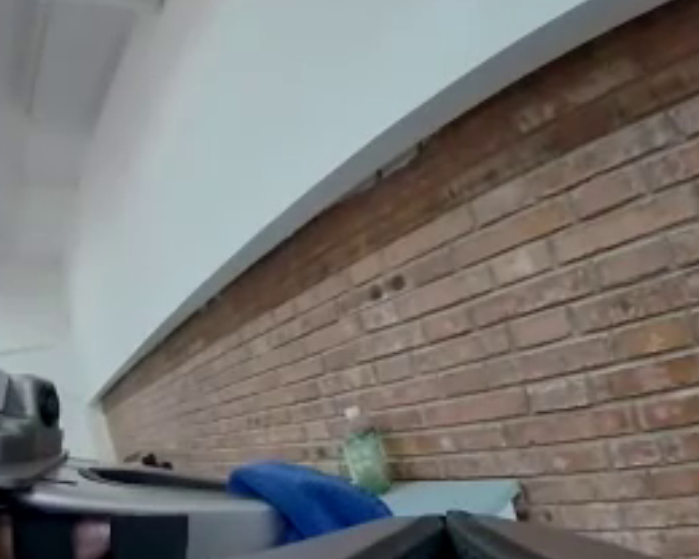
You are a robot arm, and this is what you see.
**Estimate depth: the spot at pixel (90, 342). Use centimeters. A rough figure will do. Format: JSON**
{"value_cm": 321}

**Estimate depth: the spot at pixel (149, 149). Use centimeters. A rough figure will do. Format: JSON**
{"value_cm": 168}

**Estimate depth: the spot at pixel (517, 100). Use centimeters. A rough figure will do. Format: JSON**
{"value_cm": 66}

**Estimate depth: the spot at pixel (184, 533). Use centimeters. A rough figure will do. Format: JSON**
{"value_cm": 12}

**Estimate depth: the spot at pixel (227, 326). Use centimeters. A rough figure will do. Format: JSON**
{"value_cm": 152}

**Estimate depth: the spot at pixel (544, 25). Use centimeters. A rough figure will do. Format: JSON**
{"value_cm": 48}

